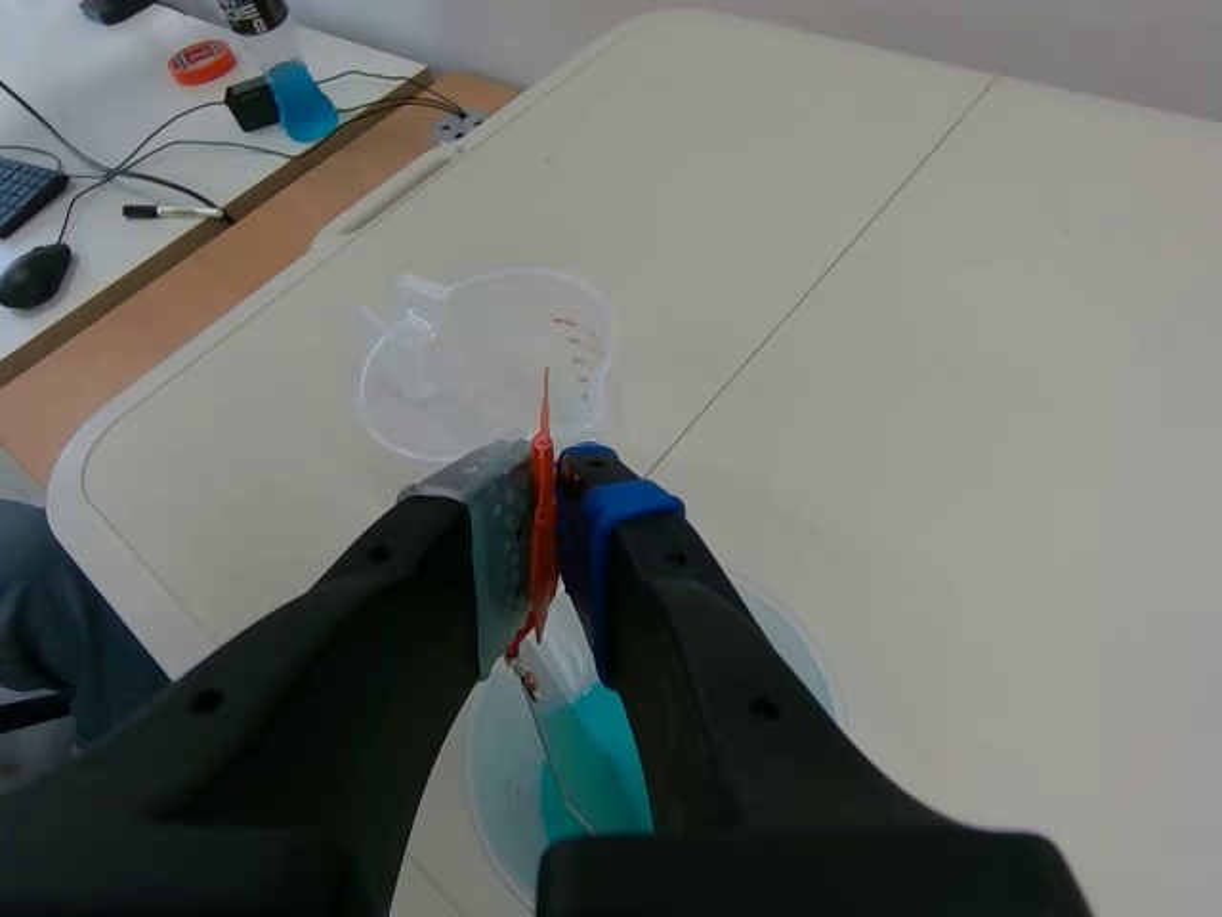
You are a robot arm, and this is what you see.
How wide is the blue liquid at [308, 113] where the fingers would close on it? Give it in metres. 0.058 m or so.
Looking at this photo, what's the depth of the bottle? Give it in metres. About 0.909 m.
